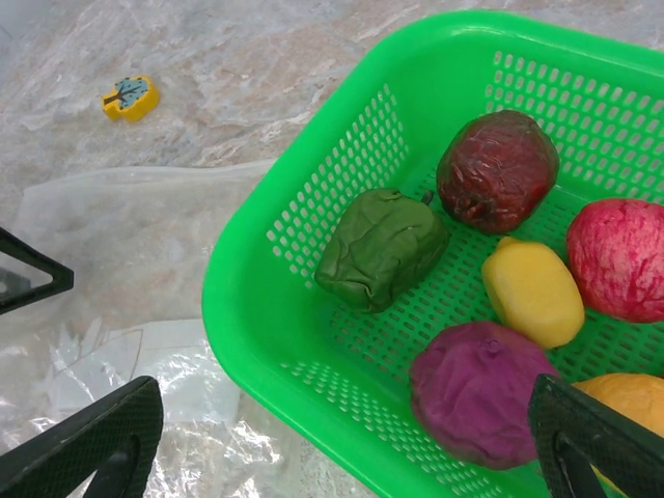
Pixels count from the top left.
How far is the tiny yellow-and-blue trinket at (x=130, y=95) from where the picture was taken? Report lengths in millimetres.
405mm

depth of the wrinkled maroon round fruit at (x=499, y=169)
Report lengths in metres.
0.235m

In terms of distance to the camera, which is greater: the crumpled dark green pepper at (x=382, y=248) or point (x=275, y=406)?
the crumpled dark green pepper at (x=382, y=248)

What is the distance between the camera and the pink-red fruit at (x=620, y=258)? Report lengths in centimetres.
20.8cm

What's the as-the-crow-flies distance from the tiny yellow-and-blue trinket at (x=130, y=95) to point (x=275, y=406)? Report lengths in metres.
0.366m

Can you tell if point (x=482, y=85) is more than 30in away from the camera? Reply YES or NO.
NO

